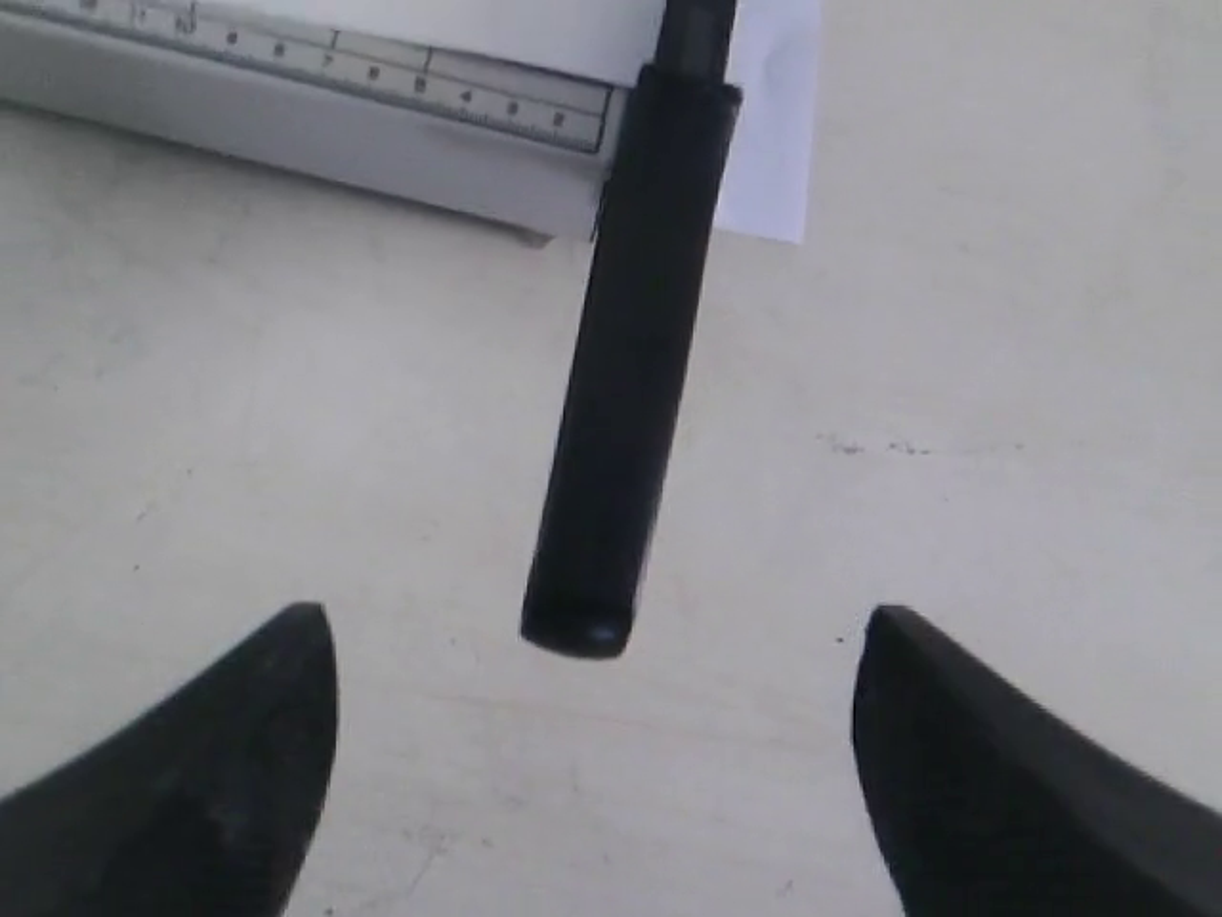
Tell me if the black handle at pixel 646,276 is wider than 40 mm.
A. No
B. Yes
A. No
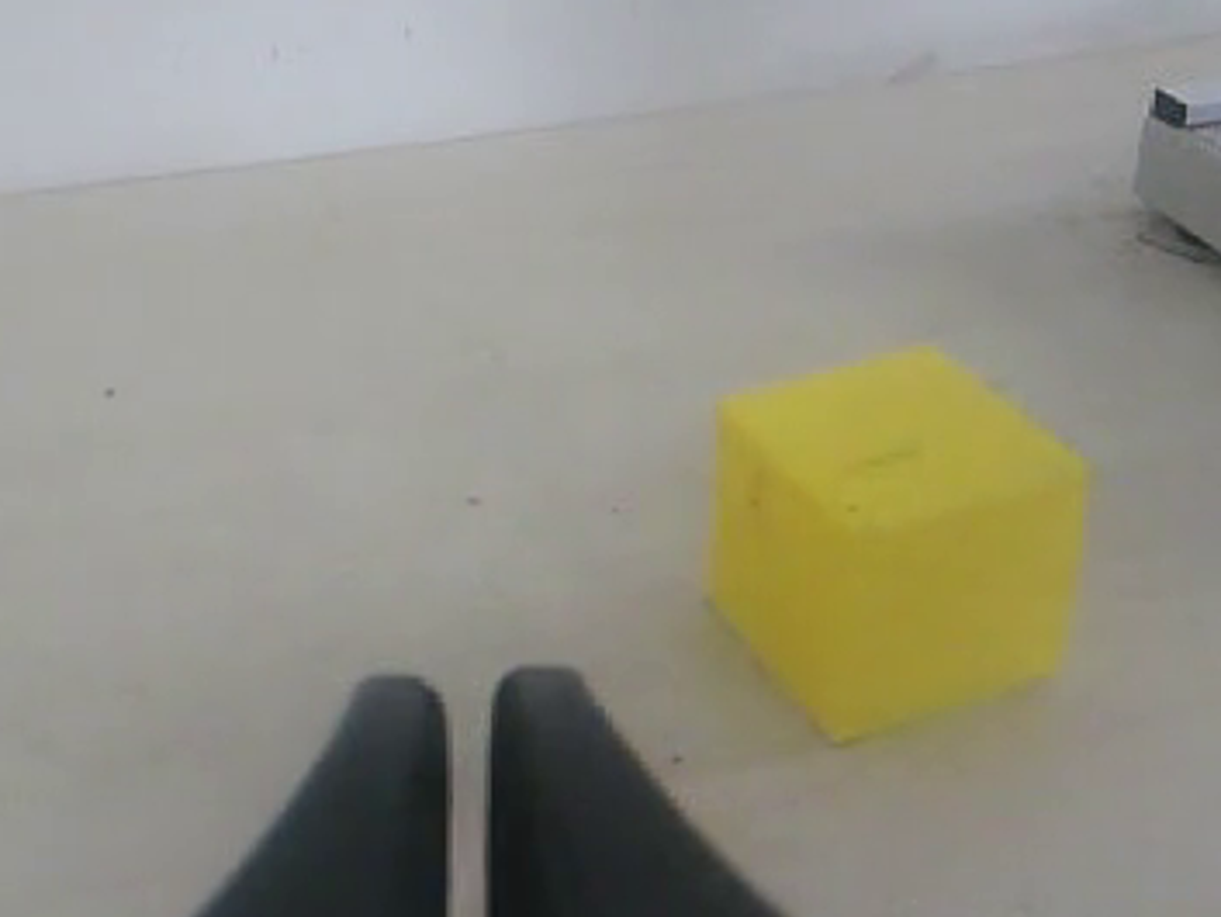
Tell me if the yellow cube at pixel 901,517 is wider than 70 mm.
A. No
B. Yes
B. Yes
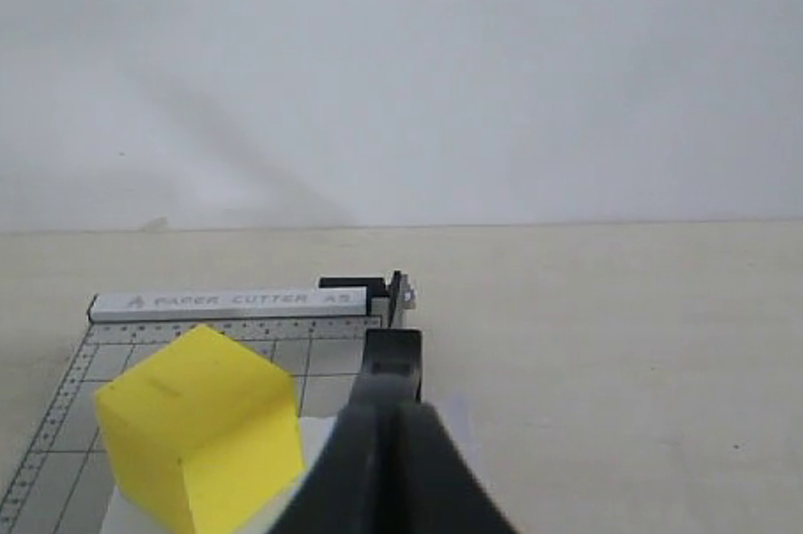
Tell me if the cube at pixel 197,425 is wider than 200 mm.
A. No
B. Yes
A. No
